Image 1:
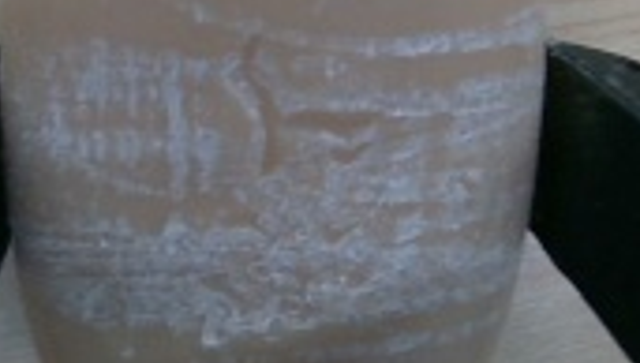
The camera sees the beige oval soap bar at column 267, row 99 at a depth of 0.074 metres.
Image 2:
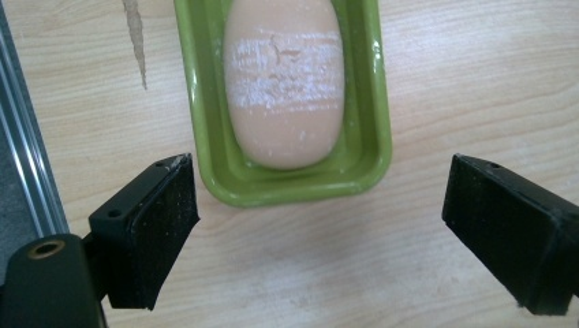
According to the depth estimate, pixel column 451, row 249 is 0.179 metres from the camera.
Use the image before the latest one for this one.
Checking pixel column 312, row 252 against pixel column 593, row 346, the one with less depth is pixel column 312, row 252.
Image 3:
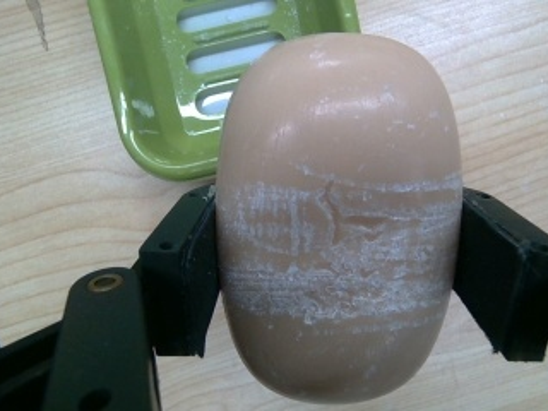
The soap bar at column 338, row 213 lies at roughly 0.069 metres from the camera.
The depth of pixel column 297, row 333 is 0.074 metres.
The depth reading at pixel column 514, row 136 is 0.166 metres.
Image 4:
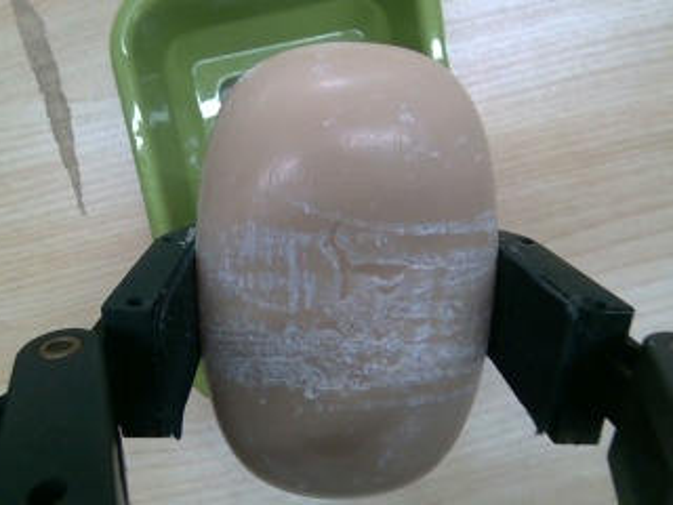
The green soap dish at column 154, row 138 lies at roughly 0.129 metres from the camera.
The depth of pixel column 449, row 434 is 0.086 metres.
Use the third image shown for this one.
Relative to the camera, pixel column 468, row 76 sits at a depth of 0.165 metres.
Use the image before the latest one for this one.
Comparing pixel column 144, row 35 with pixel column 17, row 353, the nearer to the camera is pixel column 17, row 353.
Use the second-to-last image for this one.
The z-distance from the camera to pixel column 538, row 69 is 0.163 metres.
